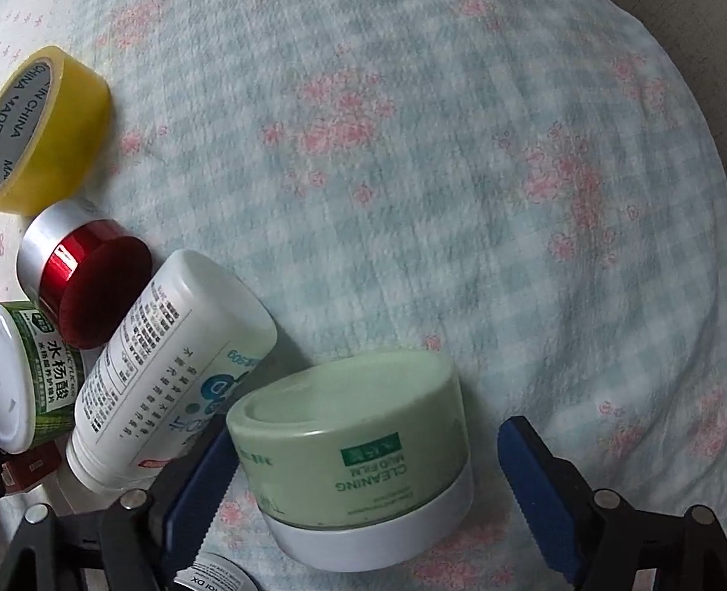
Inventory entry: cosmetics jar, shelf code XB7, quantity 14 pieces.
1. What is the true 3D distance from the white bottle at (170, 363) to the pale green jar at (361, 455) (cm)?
6.4 cm
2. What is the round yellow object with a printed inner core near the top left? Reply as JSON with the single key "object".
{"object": "roll of tape"}
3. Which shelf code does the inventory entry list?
XB7
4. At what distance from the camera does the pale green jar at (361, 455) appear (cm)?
7.6 cm
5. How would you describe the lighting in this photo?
The lighting is rather dim, though the objects are still easy to see.
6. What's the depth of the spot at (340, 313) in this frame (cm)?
13.4 cm
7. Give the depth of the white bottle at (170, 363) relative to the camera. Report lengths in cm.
10.1 cm
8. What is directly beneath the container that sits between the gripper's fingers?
A checked cloth with pink flowers
